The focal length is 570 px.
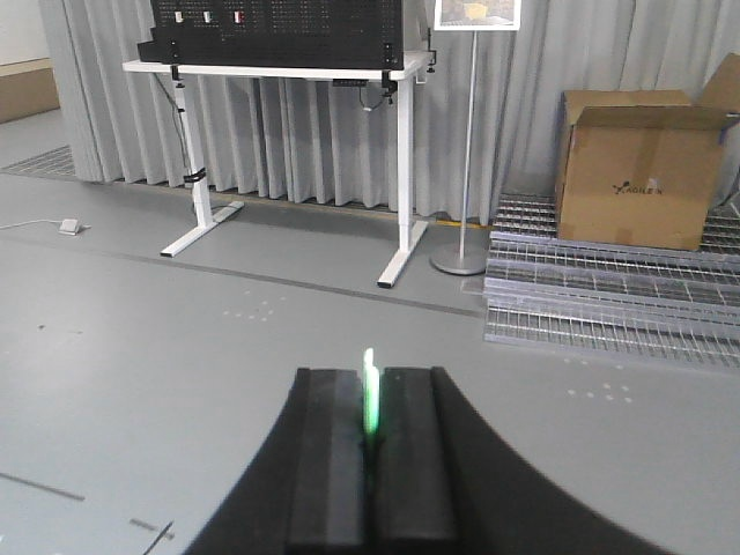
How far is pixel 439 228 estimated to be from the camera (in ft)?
9.11

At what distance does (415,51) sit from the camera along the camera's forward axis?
2.26 m

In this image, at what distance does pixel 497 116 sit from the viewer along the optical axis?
2.57m

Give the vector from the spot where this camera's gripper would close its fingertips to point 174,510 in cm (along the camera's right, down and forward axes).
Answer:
(-46.0, 56.2, 123.6)

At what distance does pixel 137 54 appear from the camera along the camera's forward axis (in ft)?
9.88

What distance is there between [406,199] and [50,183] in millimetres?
2338

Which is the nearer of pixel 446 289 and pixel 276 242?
pixel 446 289

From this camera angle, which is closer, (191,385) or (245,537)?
(245,537)

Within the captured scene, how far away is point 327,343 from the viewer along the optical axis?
1.94 metres

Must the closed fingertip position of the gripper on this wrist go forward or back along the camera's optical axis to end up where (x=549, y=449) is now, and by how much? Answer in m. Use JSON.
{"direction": "forward", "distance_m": 1.385}

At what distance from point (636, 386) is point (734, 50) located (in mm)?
1413

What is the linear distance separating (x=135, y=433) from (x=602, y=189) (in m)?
1.70

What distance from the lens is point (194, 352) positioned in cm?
191.6

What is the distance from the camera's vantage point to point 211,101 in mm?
2978

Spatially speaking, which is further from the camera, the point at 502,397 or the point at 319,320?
the point at 319,320

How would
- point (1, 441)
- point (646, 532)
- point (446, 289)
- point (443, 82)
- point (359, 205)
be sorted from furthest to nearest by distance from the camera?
point (359, 205)
point (443, 82)
point (446, 289)
point (1, 441)
point (646, 532)

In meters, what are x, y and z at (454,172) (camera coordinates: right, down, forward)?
(0.410, -0.416, 2.733)

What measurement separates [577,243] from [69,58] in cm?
278.3

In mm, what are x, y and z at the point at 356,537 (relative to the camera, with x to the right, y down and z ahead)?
(-2, 39, 80)

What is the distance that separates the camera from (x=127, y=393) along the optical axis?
5.682 feet

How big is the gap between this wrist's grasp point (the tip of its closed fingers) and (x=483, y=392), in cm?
166.6

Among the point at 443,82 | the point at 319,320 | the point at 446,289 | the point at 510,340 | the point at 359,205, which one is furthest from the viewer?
the point at 359,205

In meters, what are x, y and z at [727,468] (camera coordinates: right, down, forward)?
(0.895, 0.524, 1.436)

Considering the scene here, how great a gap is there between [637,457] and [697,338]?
640 millimetres

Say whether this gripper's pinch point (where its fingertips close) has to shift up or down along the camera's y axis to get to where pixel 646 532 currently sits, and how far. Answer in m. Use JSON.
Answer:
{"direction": "down", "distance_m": 0.579}

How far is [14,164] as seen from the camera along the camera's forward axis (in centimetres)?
382.1

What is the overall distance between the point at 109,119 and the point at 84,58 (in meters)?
0.34
